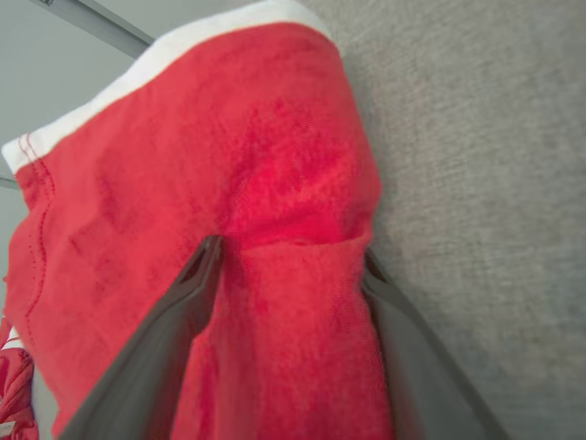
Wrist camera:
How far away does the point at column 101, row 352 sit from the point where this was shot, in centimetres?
The camera is 11.7 centimetres from the point at column 101, row 352.
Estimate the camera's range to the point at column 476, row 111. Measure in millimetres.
About 84 millimetres.
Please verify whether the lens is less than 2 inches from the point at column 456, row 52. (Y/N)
N
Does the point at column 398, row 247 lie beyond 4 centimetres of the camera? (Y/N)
Y
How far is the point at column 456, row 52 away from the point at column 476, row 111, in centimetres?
Roughly 2.2 centimetres.
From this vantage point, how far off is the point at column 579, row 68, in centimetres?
I'd estimate 7.3 centimetres.
